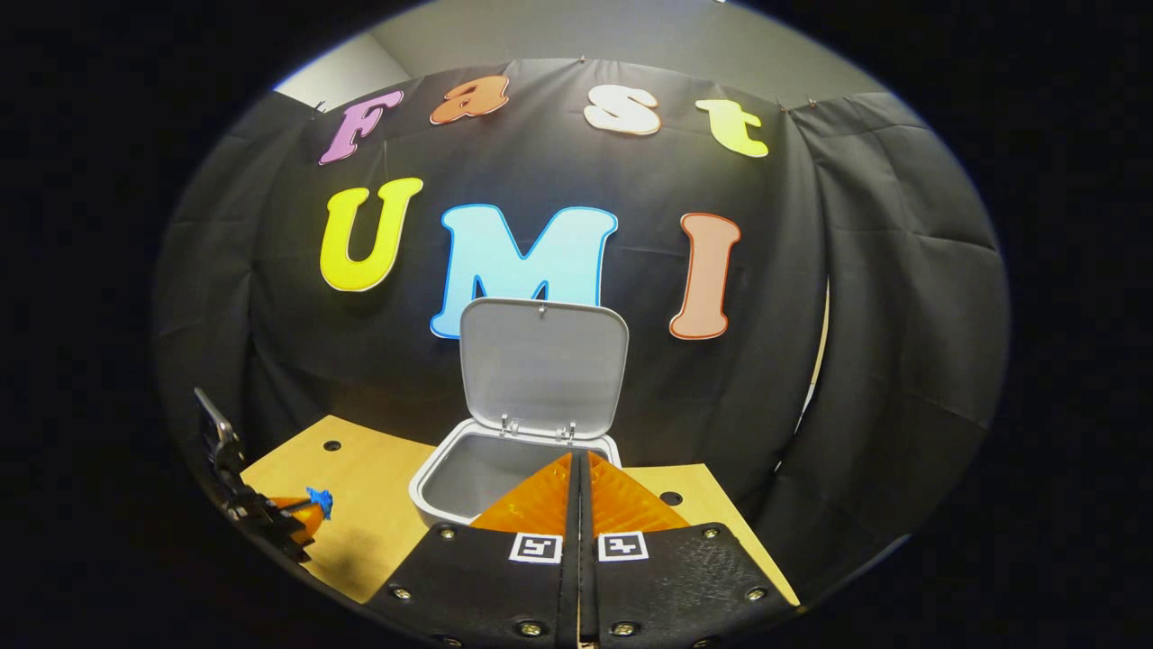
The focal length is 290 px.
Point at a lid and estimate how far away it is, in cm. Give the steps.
Position in the image: (542, 348)
Opposite edges: (461, 359), (622, 377)
Size in the image = sqrt((622 - 461)^2 + (377 - 359)^2) = 162 px
Real size ≈ 18.5 cm
Depth = focal length * real size / size in the image = 290 * 18.5 / 162 = 33.1 cm
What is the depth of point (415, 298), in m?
0.52
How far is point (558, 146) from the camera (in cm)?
49.0
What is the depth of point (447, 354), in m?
0.54
